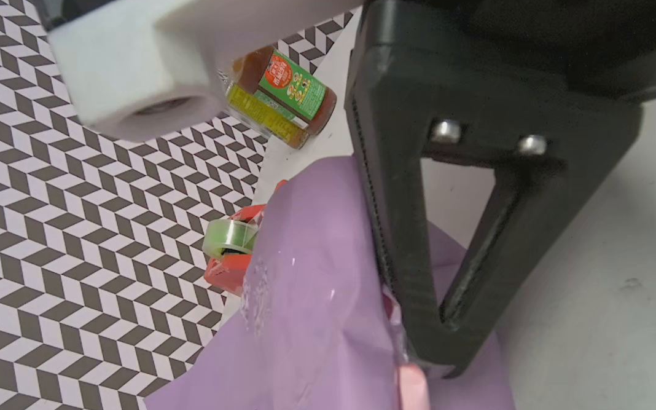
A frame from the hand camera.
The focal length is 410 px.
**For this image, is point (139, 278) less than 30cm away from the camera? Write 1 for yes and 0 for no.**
0

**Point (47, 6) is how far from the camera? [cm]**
It's roughly 9.9cm from the lens.

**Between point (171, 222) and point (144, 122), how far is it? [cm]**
Looks like 51.1cm.

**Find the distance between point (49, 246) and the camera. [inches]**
19.2in from the camera.

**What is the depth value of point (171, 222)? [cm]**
Estimated at 58.8cm.

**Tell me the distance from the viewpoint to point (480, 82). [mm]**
Looks like 89mm.

